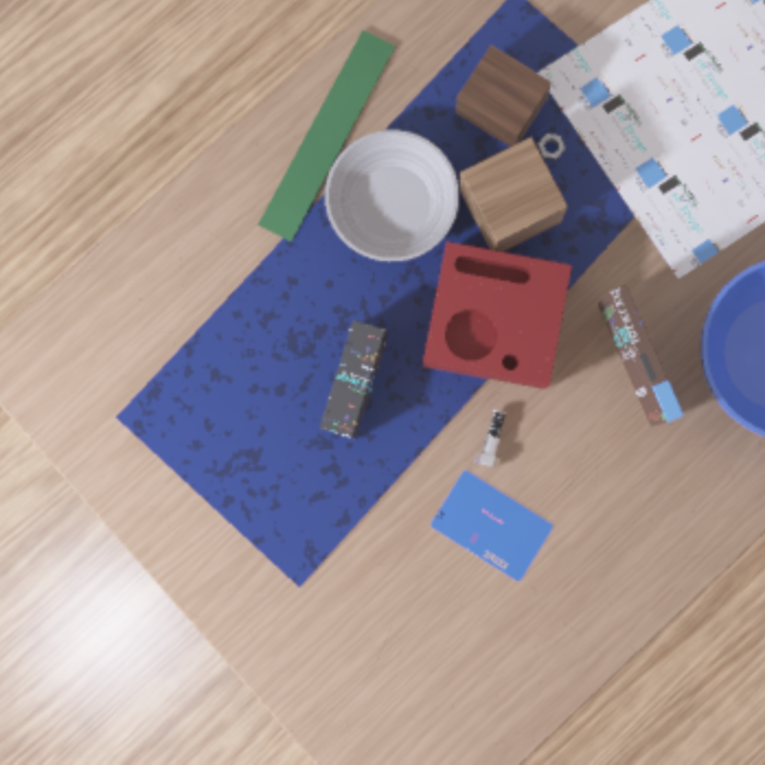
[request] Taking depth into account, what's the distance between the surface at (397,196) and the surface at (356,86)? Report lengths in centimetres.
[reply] 10 cm
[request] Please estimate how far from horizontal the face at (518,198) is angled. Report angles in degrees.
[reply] 0°
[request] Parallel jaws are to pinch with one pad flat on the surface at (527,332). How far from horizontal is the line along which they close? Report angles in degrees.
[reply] 90°
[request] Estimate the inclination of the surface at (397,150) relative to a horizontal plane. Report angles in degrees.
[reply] 53°
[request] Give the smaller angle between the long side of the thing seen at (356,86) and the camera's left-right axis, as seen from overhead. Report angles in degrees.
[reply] 63°
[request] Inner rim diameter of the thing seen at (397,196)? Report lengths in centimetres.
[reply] 10 cm
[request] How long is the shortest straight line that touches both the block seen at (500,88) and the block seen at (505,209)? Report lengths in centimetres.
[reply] 1 cm
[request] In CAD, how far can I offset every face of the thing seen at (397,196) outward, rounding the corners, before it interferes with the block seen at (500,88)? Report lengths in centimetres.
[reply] 4 cm
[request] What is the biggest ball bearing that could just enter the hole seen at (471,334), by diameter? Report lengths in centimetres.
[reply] 4 cm
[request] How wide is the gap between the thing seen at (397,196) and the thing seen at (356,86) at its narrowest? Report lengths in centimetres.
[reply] 2 cm
